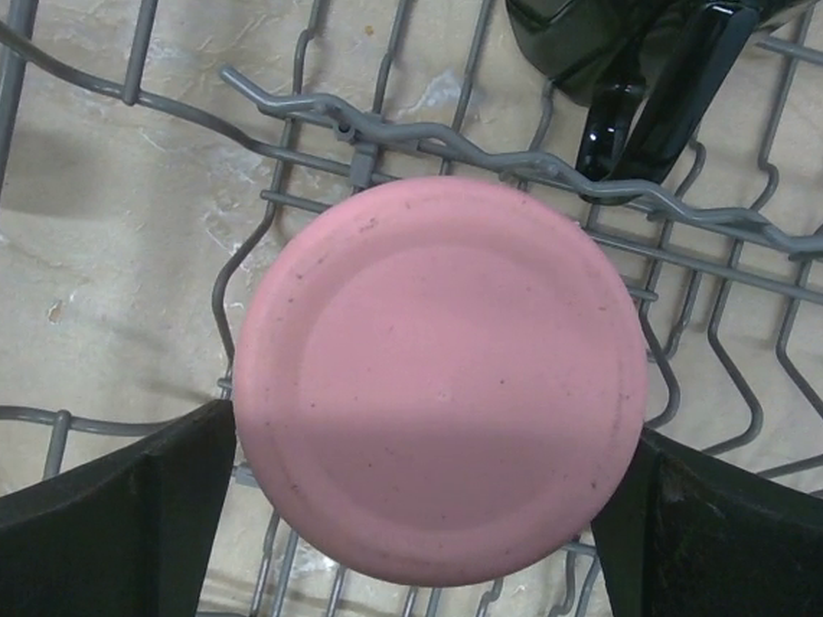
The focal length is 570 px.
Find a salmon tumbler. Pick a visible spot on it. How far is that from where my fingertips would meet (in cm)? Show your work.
Where the fingertips would meet: at (401, 410), depth: about 15.0 cm
Salmon tumbler: at (440, 379), depth: about 9.7 cm
Forward = object depth - fingertip depth = 9.7 - 15.0 = -5.3 cm
Right of the fingertips: about 0.7 cm
Down from the fingertips: about -1.1 cm
Total distance = sqrt(forward^2 + right^2 + down^2) = sqrt((-5.3)^2 + 0.7^2 + (-1.1)^2) = 5.5 cm
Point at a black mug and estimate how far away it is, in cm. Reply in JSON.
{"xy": [627, 62], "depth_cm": 16.2}
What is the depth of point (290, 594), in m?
0.223
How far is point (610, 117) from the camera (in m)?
0.180
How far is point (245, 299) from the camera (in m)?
0.211
